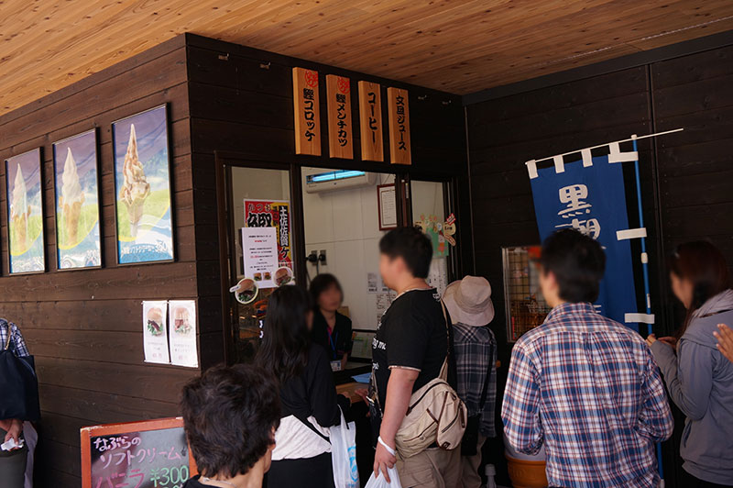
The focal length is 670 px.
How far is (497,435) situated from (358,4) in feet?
9.59

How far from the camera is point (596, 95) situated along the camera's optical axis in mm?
4223

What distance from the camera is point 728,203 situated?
12.2 feet

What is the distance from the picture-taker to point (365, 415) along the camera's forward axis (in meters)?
3.82

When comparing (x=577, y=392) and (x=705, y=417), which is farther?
(x=705, y=417)

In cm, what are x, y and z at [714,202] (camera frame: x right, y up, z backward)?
(195, 23, -376)

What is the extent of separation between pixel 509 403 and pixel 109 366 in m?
2.74

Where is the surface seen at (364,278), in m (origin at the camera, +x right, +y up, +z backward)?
(-0.02, -0.28, -5.41)

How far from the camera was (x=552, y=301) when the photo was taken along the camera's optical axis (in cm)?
199

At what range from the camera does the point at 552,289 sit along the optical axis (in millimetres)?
1971

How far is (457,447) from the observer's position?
2.82 m

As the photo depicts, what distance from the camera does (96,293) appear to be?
13.1ft

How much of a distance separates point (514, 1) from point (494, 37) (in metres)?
0.48

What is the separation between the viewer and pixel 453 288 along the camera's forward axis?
3979mm

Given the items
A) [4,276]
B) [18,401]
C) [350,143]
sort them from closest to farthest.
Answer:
[18,401] < [350,143] < [4,276]

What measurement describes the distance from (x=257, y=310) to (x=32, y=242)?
2058mm

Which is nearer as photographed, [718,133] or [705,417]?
[705,417]

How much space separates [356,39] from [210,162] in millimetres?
1013

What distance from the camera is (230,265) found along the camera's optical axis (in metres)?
3.45

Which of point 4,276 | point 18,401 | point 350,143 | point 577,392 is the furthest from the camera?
point 4,276

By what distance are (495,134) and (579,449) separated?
311cm

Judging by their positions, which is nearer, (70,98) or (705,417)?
(705,417)

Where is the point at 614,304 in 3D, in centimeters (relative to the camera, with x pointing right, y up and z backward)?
(145, -35, -391)
